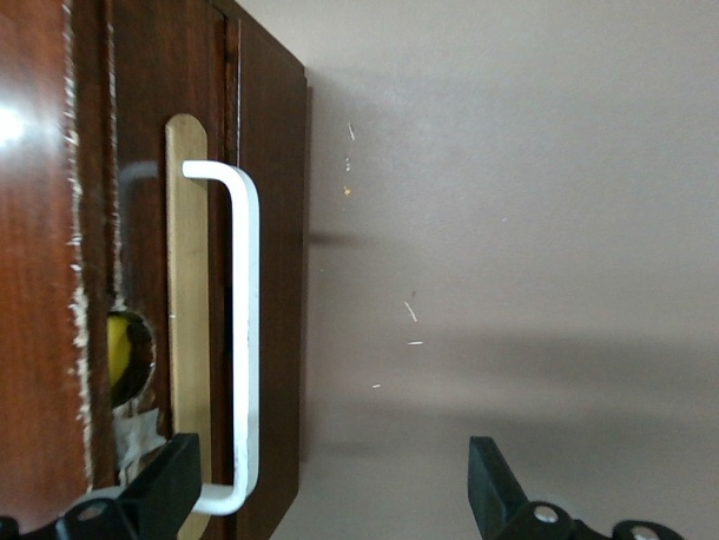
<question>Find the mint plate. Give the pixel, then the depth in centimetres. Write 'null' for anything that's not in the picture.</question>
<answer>null</answer>
